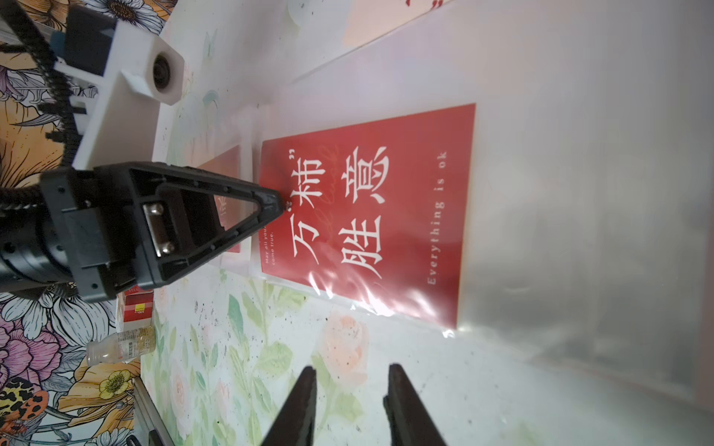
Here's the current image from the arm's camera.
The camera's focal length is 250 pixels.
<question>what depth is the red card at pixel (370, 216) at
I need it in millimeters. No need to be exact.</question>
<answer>150 mm</answer>
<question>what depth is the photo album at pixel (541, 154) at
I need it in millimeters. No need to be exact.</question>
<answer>102 mm</answer>
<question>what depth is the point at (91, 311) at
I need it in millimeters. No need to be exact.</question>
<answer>586 mm</answer>
